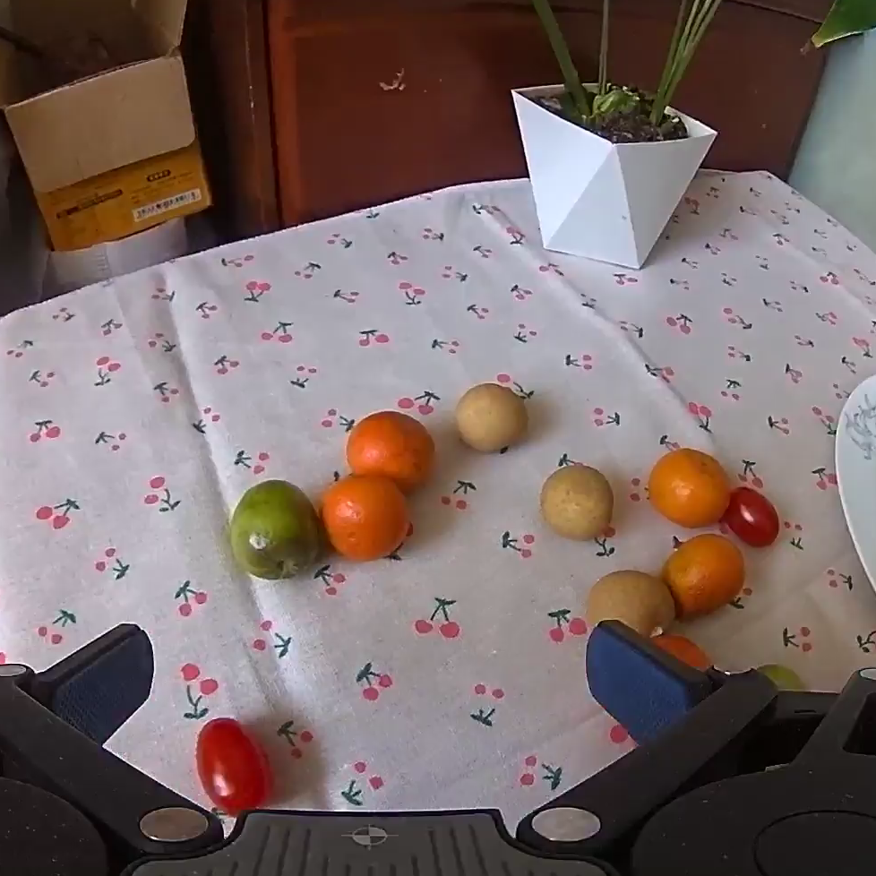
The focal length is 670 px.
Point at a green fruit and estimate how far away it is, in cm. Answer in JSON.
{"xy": [272, 522], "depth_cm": 21.0}
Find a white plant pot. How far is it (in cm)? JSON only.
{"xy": [605, 199], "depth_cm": 31.1}
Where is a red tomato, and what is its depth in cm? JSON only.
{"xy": [233, 768], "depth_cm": 16.8}
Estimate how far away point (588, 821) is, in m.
0.06
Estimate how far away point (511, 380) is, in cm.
29.0
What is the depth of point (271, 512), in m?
0.21
